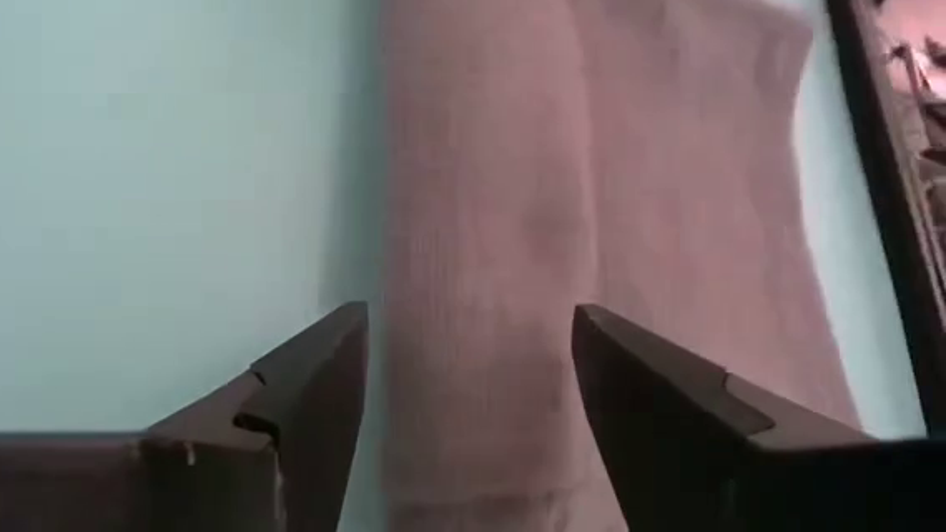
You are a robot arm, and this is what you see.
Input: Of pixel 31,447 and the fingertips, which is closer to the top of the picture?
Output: the fingertips
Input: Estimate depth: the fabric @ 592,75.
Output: approx. 16.2 cm
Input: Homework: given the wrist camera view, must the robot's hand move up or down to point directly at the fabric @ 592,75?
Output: up
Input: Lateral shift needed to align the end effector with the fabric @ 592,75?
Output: 4.3 cm right
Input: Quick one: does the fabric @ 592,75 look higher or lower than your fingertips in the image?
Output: higher
